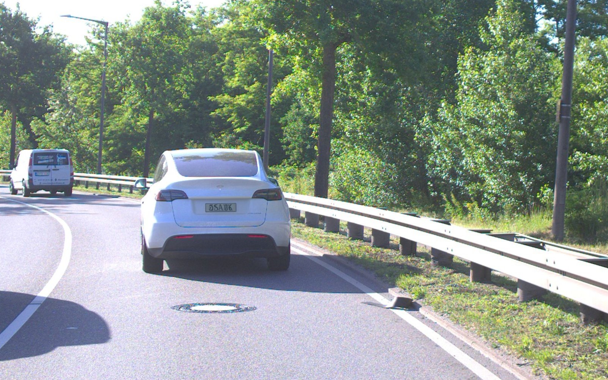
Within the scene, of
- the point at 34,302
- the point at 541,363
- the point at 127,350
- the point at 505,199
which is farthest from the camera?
the point at 505,199

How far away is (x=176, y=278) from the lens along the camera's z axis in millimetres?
16296

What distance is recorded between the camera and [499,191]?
3477 cm

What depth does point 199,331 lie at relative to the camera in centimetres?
1134

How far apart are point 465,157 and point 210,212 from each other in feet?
66.2

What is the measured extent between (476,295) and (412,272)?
99.5 inches

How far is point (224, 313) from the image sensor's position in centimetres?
1268

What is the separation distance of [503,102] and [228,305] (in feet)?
69.3

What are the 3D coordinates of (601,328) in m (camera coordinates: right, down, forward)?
(2.26, 1.05, 9.89)

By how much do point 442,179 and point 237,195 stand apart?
22.1 meters

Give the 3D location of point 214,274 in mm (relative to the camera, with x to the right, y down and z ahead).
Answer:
(-1153, 1075, 16691)

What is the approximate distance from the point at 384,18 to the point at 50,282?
1207 cm

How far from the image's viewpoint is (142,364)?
9660 mm

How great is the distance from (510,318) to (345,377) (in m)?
2.87

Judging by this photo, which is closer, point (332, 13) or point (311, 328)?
point (311, 328)

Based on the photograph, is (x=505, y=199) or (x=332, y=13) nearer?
(x=332, y=13)

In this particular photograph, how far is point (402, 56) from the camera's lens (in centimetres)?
2609

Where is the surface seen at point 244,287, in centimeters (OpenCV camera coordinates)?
(-70, 113, 1518)

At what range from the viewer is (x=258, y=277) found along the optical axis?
16.3 meters

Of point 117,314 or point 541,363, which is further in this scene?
point 117,314

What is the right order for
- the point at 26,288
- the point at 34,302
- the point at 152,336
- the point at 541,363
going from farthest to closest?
the point at 26,288 → the point at 34,302 → the point at 152,336 → the point at 541,363

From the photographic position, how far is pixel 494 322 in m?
10.9

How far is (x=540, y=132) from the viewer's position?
33292mm
